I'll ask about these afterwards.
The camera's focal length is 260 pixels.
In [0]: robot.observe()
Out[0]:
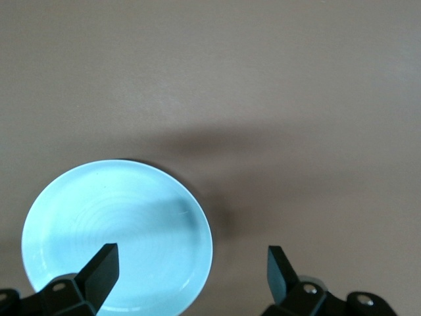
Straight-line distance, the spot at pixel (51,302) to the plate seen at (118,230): 6.8 inches.
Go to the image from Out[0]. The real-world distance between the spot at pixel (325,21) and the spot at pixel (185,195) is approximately 8.7 inches.
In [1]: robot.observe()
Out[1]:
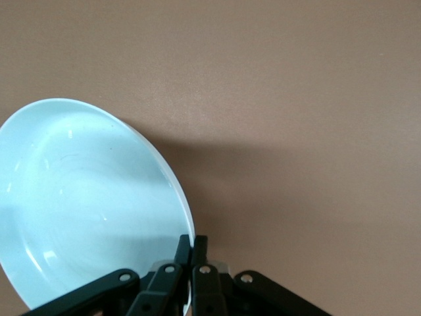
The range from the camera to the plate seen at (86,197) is 7.2 inches.
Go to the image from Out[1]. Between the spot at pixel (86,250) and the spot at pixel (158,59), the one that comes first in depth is the spot at pixel (86,250).
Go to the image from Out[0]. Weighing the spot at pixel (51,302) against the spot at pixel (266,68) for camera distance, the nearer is the spot at pixel (51,302).
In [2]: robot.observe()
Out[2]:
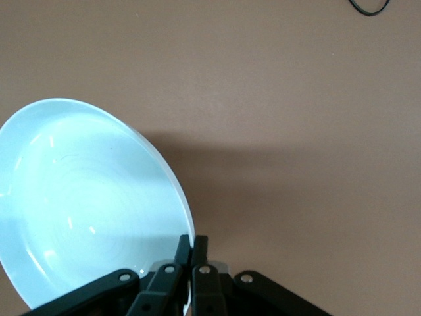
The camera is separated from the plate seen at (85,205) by 7.4 inches.
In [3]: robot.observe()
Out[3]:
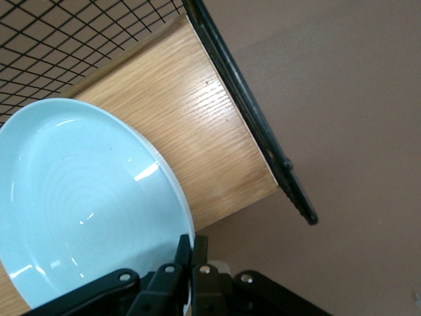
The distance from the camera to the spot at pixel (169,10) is 13.7 inches.
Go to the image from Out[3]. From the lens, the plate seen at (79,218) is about 7.3 inches away.
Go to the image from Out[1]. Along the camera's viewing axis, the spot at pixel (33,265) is 7.6 inches out.
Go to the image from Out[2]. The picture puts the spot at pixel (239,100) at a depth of 14.4 inches.
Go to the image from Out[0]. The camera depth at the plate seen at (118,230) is 10.4 inches.
